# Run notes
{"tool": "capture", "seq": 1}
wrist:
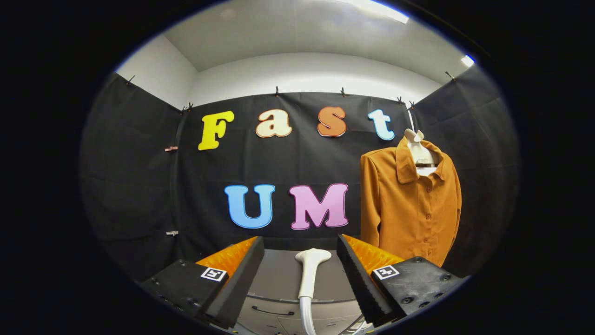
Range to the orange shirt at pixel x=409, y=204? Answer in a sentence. It's about 36.1 cm away.
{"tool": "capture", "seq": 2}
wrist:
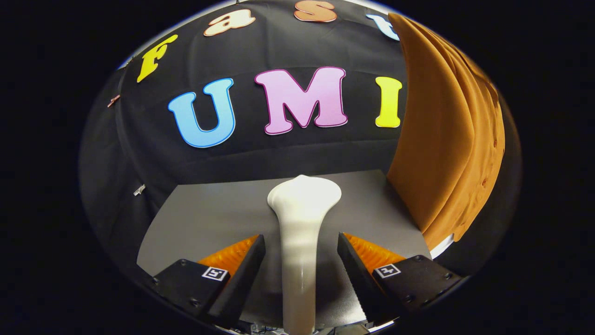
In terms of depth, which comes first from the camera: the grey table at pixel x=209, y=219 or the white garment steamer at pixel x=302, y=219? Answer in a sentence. The closer one is the white garment steamer.
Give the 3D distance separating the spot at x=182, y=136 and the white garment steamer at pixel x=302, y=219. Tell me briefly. Roughly 70.5 cm in a straight line.
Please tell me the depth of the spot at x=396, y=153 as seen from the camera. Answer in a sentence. That's 21.9 cm.
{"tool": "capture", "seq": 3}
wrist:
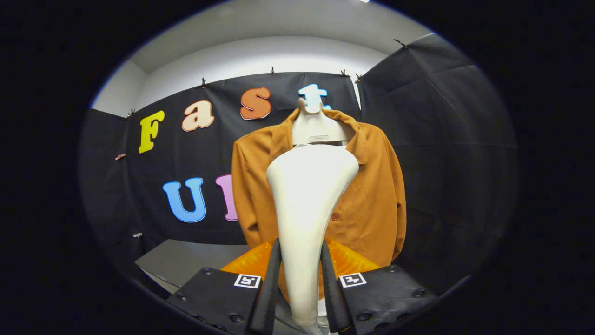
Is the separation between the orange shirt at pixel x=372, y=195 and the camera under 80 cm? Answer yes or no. yes
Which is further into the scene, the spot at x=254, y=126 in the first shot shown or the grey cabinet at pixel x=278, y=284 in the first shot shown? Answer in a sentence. The spot at x=254, y=126 in the first shot shown is farther.
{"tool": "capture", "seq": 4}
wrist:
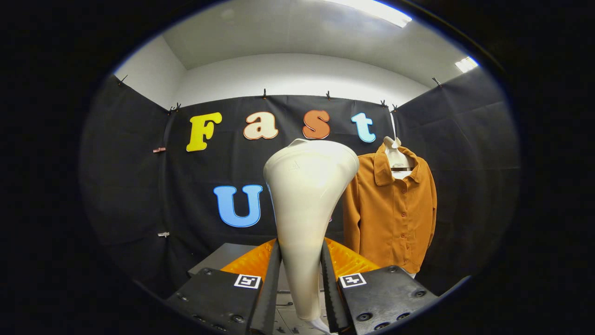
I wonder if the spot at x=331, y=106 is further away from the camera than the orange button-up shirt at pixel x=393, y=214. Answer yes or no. yes
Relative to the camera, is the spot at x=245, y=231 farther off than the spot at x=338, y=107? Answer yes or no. no
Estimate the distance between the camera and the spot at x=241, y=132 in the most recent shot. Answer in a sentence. The camera is 95.4 cm from the spot at x=241, y=132 in the most recent shot.
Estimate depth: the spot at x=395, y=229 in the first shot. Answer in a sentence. I'd estimate 35.0 cm.
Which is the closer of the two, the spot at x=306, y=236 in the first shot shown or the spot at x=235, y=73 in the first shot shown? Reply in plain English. Should be the spot at x=306, y=236 in the first shot shown.
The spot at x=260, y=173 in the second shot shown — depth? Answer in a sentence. The camera is 73.7 cm from the spot at x=260, y=173 in the second shot shown.
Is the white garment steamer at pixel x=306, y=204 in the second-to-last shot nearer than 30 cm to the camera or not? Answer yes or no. yes
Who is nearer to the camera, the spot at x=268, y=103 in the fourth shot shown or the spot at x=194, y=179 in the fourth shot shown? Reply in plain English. Should be the spot at x=194, y=179 in the fourth shot shown.
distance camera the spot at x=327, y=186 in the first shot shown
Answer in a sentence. I'd estimate 93.5 cm.
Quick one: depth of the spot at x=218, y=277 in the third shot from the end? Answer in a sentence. It's about 5.8 cm away.
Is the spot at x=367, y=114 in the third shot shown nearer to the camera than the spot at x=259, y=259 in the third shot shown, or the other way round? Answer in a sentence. The spot at x=259, y=259 in the third shot shown sits closer.
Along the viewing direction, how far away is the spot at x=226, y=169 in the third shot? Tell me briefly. 81.8 cm, roughly.
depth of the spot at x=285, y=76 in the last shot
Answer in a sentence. The camera is 108.6 cm from the spot at x=285, y=76 in the last shot.
